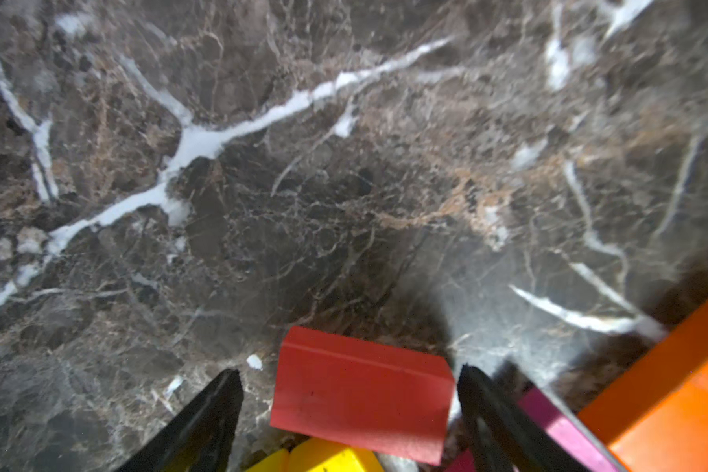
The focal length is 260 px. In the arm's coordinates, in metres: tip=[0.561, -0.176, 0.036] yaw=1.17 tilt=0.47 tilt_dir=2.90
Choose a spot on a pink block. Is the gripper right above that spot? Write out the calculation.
Pink block: pixel (555, 424)
Where the gripper would land: (346, 378)
Gap right in the image: about 0.068 m
Gap up in the image: about -0.008 m
Image right, in the arm's axes = (cos(yaw), sin(yaw)) = (cos(1.17), sin(1.17)) = (0.390, 0.921)
Image up, in the arm's axes = (-sin(yaw), cos(yaw)) = (-0.921, 0.390)
Move = gap right * image right + gap up * image up = 0.068 * (0.390, 0.921) + (-0.008) * (-0.921, 0.390) = (0.034, 0.060) m
New position = tip + move = (0.561, -0.176) + (0.034, 0.060) = (0.595, -0.116) m
Distance to move = sqrt(0.034^2 + 0.060^2) = 0.069 m
Lined up (within 0.02 m)? 0.069 >= 0.02, so no
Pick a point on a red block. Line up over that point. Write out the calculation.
Red block: pixel (361, 394)
Where the gripper would land: (346, 378)
Gap right in the image: about 0.005 m
Gap up in the image: about -0.002 m
Image right, in the arm's axes = (cos(yaw), sin(yaw)) = (cos(1.17), sin(1.17)) = (0.390, 0.921)
Image up, in the arm's axes = (-sin(yaw), cos(yaw)) = (-0.921, 0.390)
Move = gap right * image right + gap up * image up = 0.005 * (0.390, 0.921) + (-0.002) * (-0.921, 0.390) = (0.004, 0.004) m
New position = tip + move = (0.561, -0.176) + (0.004, 0.004) = (0.565, -0.172) m
Distance to move = sqrt(0.004^2 + 0.004^2) = 0.006 m
Lined up to begin with (within 0.02 m)? 0.006 < 0.02, so yes
